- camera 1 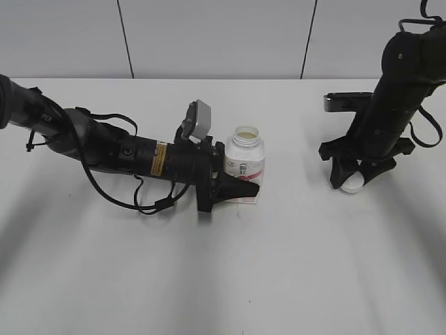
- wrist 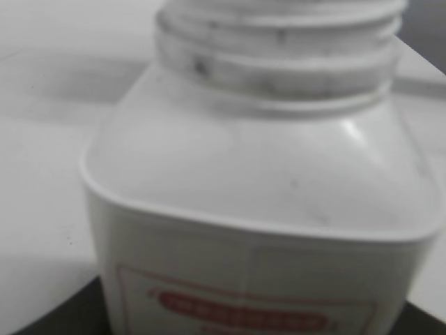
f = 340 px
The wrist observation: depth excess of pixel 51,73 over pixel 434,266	0.105 m.
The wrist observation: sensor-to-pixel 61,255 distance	0.134 m.
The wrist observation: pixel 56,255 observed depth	0.134 m.
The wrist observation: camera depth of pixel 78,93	0.243 m.
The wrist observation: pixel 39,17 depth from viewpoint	0.362 m.
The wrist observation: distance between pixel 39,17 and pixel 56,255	0.319 m.
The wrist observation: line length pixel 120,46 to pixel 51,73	0.082 m.
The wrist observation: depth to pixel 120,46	0.326 m.
